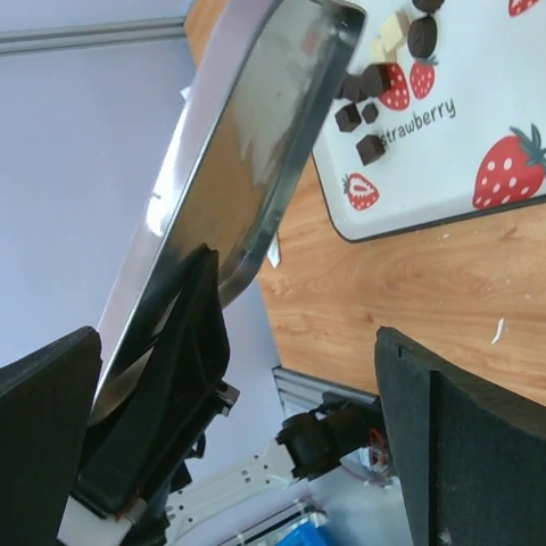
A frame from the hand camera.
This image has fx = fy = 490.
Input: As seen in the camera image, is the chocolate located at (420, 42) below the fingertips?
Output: No.
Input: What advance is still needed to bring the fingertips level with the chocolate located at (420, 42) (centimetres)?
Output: Approximately 36.4 cm.
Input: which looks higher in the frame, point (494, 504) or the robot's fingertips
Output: The robot's fingertips.
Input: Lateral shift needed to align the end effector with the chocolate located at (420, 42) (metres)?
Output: Right by 0.153 m.
